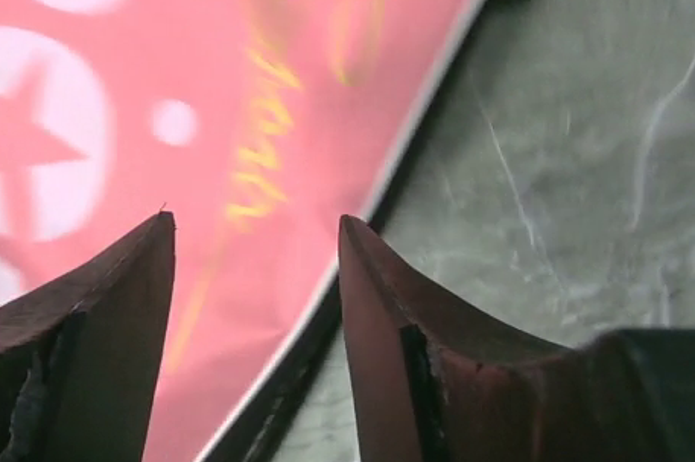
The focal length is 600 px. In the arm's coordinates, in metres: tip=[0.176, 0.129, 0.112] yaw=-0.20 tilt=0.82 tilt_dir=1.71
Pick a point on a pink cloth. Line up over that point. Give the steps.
Pink cloth: at (234, 69)
Spot straight below the gripper: (327, 186)
Error right in the picture ≈ -0.036 m
Error up in the picture ≈ 0.042 m
Picture right, in the arm's axes = (cos(yaw), sin(yaw)) = (cos(-0.20), sin(-0.20)) = (0.980, -0.199)
Picture up, in the arm's axes = (-sin(yaw), cos(yaw)) = (0.199, 0.980)
Move = error right × picture right + error up × picture up = -0.036 × (0.980, -0.199) + 0.042 × (0.199, 0.980) = (-0.027, 0.048) m
Target = tip + move = (0.176, 0.129) + (-0.027, 0.048) = (0.149, 0.177) m
Distance to move = √((-0.027)² + 0.048²) = 0.055 m
Already lined up (within 0.02 m)? 0.055 ≥ 0.02, so no
